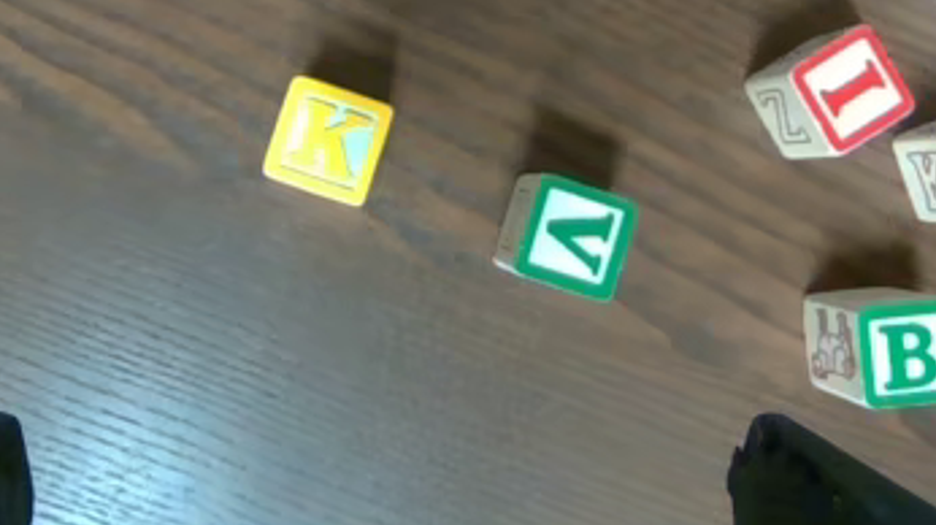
Query: Am I, at my fingertips, closer than 300 mm to the yellow-faced cube at (334,125)?
Result: Yes
